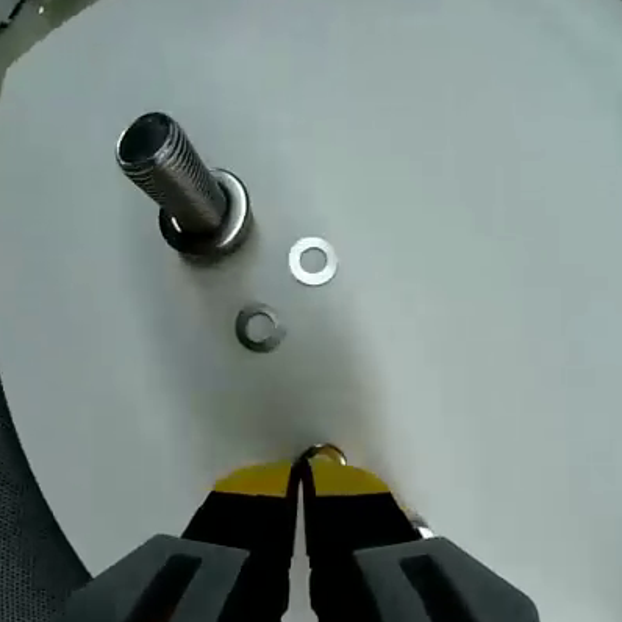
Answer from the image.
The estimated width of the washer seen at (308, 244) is 0.02 metres.
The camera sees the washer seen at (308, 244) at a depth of 0.13 metres.
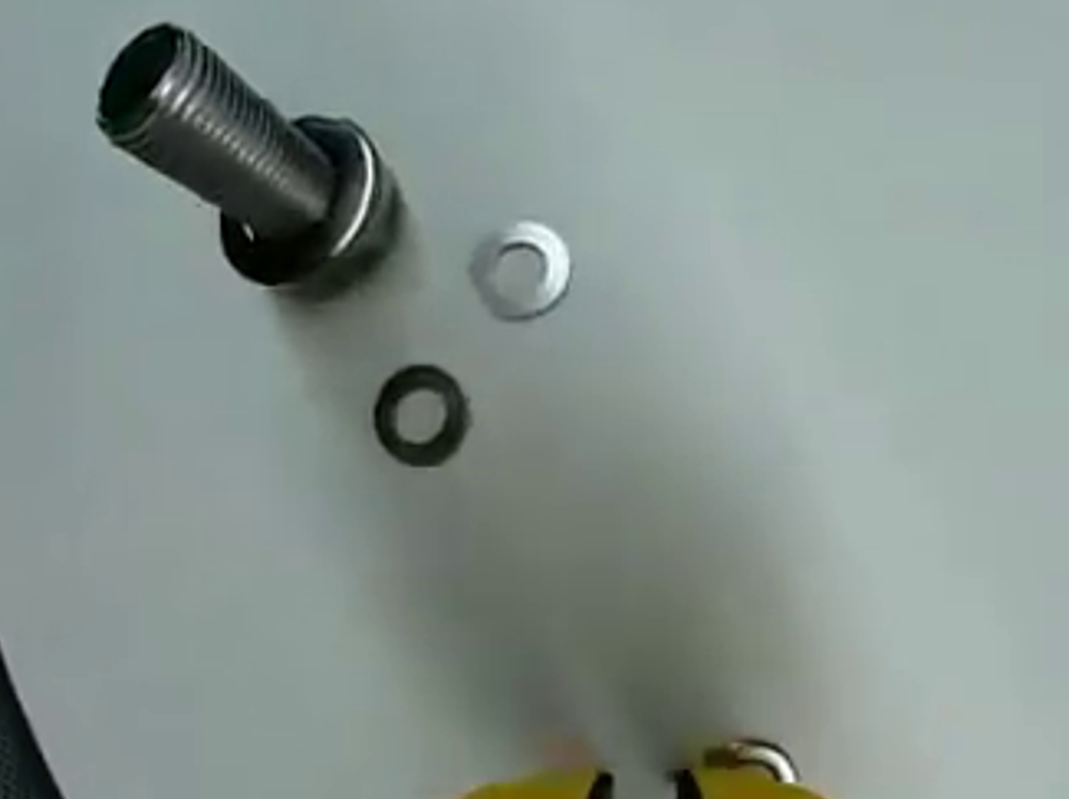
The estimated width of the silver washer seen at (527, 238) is 0.02 metres.
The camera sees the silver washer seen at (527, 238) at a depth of 0.13 metres.
